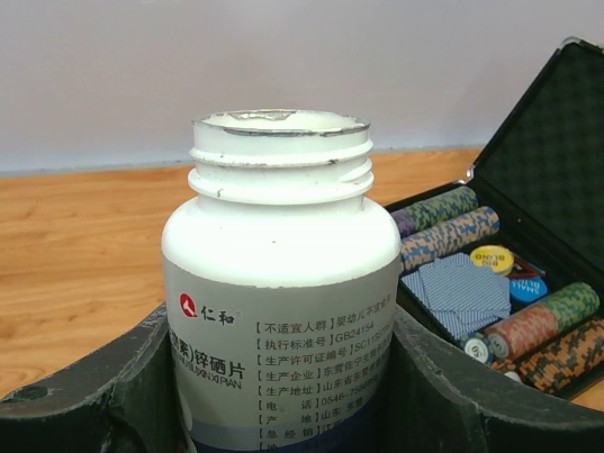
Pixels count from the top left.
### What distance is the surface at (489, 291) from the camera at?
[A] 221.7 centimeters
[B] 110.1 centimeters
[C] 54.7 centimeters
C

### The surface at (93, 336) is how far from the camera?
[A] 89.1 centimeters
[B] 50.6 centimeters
B

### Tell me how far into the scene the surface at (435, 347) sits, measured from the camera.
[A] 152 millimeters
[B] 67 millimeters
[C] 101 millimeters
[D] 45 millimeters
C

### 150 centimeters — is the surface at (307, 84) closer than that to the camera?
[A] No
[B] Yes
B

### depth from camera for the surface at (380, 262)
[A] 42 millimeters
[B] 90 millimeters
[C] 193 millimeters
B

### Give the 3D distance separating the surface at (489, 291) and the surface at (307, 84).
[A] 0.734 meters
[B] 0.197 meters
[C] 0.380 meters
C

